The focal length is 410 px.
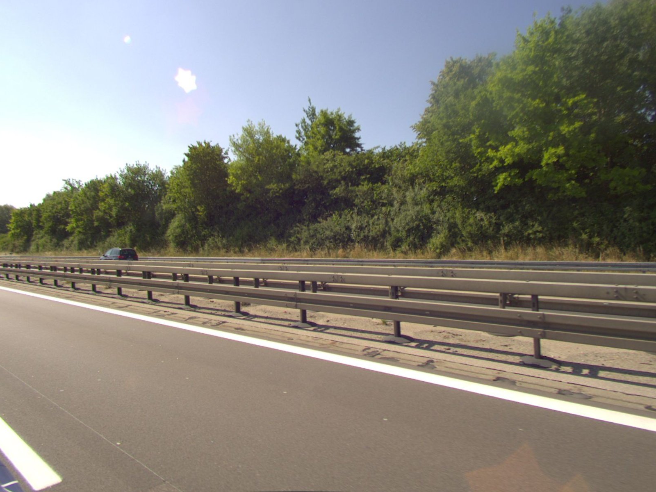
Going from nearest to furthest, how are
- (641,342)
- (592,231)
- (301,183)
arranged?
(641,342) → (592,231) → (301,183)

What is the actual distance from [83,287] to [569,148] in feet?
77.1

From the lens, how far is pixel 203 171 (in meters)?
38.9

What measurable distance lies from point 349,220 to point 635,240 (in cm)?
1609

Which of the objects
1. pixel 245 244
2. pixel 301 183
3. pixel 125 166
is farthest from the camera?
pixel 125 166

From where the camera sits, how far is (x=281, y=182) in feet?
116

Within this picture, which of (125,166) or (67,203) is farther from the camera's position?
(67,203)

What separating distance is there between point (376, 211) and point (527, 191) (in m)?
9.53

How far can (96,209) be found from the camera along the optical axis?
59.5 meters

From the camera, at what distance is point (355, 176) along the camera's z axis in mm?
31993

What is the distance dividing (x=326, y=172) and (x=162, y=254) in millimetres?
21891

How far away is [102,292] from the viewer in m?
14.5

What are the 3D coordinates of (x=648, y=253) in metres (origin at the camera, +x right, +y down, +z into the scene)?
(13.92, 0.34, 18.81)

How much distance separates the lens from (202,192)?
39933 mm

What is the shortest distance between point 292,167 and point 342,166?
248 inches

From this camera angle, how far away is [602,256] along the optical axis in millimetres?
19766

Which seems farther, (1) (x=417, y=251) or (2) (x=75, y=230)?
(2) (x=75, y=230)

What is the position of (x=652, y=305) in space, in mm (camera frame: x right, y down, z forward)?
(4451, 797, 5955)

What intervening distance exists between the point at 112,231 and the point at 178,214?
18890 mm

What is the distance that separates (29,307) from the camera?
35.3ft

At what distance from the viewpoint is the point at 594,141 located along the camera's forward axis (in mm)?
20305

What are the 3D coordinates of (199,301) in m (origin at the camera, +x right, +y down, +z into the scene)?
(-3.55, 1.50, 11.05)

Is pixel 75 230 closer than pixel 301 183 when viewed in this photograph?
No
